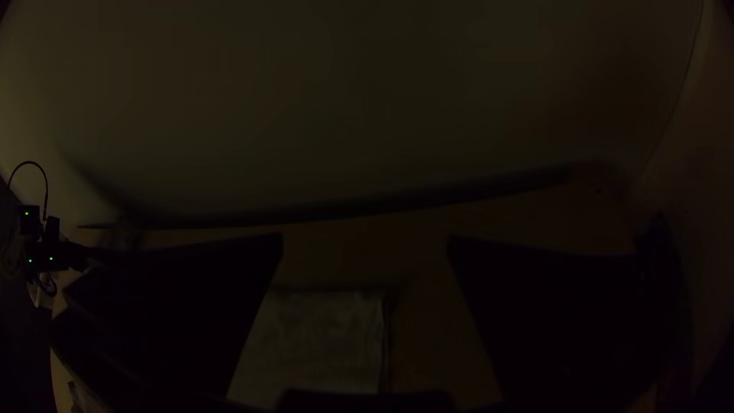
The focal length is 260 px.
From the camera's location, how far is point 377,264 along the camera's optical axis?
234 millimetres

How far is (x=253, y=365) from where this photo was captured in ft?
0.596

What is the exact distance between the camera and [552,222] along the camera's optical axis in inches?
8.66

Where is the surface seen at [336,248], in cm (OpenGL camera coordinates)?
(-2.9, -7.3, -25.3)

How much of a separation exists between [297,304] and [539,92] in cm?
30.5

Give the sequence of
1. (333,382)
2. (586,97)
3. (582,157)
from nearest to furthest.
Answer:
(333,382) < (586,97) < (582,157)

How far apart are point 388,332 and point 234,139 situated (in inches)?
8.81

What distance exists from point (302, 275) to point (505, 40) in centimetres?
27.7

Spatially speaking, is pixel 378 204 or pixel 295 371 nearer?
pixel 295 371

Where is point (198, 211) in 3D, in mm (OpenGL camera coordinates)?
(-240, -53, -321)

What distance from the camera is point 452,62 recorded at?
0.183 metres

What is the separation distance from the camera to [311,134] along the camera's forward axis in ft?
0.763

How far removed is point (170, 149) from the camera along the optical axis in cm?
23.0

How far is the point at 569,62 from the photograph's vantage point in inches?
6.80

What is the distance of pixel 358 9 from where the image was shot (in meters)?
0.151

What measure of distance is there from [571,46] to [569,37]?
10mm

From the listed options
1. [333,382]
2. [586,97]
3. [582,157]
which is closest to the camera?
[333,382]

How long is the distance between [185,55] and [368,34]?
0.146 meters

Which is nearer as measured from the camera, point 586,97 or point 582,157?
point 586,97

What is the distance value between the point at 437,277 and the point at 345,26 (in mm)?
216

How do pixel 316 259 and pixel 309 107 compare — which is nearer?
pixel 309 107

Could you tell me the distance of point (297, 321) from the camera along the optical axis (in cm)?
20.9

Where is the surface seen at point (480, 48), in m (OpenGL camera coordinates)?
(0.089, 0.098, -0.173)
